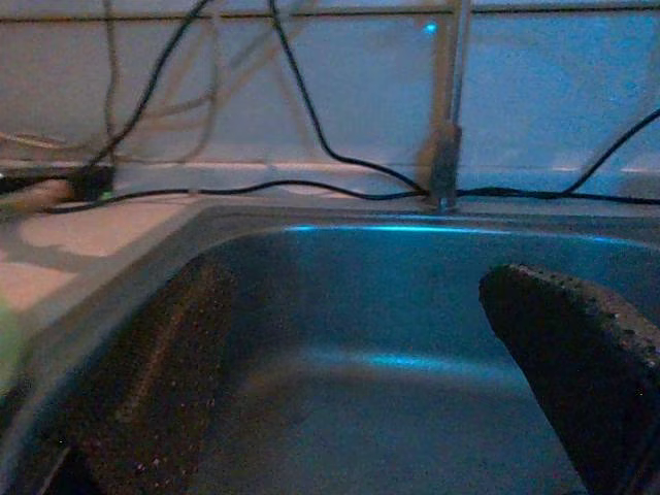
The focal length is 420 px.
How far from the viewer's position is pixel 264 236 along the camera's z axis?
0.409m

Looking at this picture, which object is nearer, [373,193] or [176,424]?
[176,424]

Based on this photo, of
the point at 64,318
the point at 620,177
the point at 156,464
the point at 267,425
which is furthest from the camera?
the point at 620,177

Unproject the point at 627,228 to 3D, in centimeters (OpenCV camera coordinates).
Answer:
(28.2, -1.7, 39.6)

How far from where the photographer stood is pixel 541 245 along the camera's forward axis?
397 mm

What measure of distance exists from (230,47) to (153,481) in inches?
18.00

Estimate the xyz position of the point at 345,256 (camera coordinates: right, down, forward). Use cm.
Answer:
(1.4, 1.0, 42.4)

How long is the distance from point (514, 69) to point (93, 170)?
19.00 inches

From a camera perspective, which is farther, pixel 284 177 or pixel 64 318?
pixel 284 177

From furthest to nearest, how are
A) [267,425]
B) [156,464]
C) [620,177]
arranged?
[620,177], [267,425], [156,464]

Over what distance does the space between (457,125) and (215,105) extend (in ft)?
0.882

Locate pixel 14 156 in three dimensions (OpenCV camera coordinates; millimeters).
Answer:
(-404, -115, 530)

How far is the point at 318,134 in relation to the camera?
412 millimetres

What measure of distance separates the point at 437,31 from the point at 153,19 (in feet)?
0.961

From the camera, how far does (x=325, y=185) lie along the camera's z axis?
1.612 feet

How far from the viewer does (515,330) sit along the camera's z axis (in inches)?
3.64

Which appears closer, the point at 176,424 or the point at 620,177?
the point at 176,424

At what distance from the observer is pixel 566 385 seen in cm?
7.4

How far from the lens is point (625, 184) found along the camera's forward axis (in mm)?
458

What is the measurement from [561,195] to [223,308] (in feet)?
1.531

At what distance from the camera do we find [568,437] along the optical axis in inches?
2.89

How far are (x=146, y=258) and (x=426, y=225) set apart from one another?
25.8 centimetres

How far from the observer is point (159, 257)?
34.9cm
